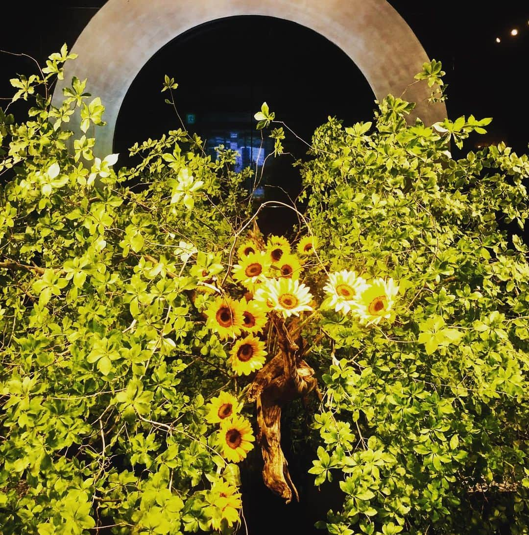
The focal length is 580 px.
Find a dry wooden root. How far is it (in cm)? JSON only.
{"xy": [271, 404], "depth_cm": 158.3}
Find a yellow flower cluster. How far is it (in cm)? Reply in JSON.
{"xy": [266, 295], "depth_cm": 132.4}
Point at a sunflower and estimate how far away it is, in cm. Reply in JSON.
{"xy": [285, 296], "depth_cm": 136.0}
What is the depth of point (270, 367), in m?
1.52
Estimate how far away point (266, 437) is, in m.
1.56
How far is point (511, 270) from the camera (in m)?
1.39
